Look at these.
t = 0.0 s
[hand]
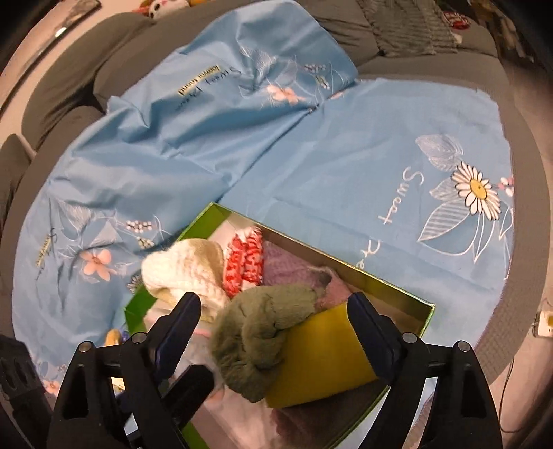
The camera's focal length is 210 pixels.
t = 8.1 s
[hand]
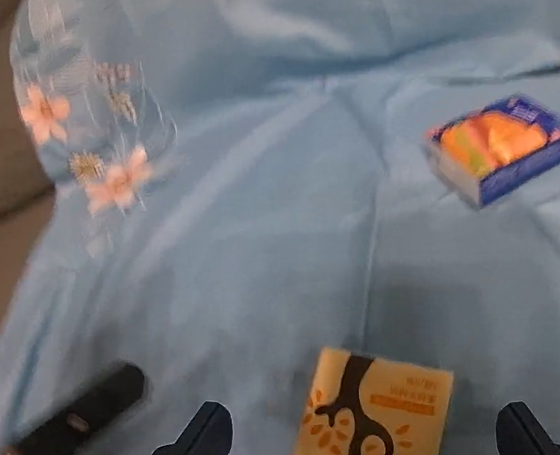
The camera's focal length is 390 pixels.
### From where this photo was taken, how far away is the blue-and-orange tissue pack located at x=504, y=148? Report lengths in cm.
17.2 centimeters.

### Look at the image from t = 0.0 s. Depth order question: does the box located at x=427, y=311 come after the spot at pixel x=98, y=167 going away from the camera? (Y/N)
N.

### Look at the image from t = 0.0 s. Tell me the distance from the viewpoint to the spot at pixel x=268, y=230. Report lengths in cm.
20.0 centimeters.

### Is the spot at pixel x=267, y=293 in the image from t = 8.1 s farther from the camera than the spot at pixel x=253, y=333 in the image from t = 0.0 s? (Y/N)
Y.

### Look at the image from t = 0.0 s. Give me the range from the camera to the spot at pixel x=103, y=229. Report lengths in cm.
31.0 centimeters.

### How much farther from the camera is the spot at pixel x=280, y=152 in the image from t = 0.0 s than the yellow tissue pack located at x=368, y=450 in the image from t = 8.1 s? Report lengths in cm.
28.9 centimeters.

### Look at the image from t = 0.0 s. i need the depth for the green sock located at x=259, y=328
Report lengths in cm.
12.6 centimeters.

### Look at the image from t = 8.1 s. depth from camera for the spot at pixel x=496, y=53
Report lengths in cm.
25.1 centimeters.

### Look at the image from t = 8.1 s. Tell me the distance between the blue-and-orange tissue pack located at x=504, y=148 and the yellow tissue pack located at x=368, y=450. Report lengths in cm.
15.8 centimeters.

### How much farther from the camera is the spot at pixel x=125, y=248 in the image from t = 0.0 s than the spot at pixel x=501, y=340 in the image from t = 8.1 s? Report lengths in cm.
20.1 centimeters.

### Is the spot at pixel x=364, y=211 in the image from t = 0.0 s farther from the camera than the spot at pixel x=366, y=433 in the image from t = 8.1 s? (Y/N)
Y.

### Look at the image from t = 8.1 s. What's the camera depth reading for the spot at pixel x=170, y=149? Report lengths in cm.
43.9 centimeters.

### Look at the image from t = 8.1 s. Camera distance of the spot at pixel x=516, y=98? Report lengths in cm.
19.4 centimeters.

